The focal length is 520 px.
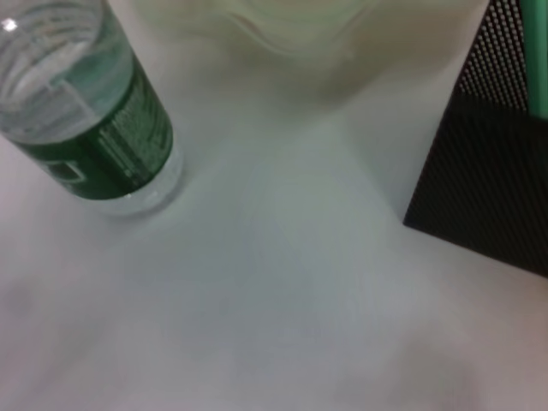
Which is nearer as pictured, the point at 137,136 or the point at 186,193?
the point at 137,136

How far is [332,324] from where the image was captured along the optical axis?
231 mm

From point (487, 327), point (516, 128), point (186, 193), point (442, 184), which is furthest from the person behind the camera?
point (186, 193)

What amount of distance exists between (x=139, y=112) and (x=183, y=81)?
90 millimetres

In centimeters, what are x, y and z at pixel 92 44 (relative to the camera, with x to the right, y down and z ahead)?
(-6.5, -5.6, 18.1)

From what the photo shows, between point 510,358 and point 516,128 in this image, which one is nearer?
point 516,128

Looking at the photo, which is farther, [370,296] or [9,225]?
[9,225]

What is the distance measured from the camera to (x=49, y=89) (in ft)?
0.582

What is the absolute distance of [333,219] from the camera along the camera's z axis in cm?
25.0

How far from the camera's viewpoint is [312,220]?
25.1cm

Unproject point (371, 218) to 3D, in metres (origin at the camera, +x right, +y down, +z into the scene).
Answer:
(0.044, 0.006, 0.249)

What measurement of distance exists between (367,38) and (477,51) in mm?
138

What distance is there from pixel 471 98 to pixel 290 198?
122 millimetres

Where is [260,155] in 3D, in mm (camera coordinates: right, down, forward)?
(-10, -27, 268)

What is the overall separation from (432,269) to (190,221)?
0.118 metres

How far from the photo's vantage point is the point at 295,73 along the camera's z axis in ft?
0.937

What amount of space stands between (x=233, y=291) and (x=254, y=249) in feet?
0.073

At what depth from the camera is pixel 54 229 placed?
263mm

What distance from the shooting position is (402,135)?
0.264 m

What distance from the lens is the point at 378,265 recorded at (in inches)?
9.42

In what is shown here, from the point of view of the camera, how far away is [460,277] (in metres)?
0.234

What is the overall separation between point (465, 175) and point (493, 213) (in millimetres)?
26

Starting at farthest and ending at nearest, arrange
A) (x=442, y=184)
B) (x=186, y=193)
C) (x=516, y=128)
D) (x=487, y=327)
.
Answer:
(x=186, y=193)
(x=487, y=327)
(x=442, y=184)
(x=516, y=128)
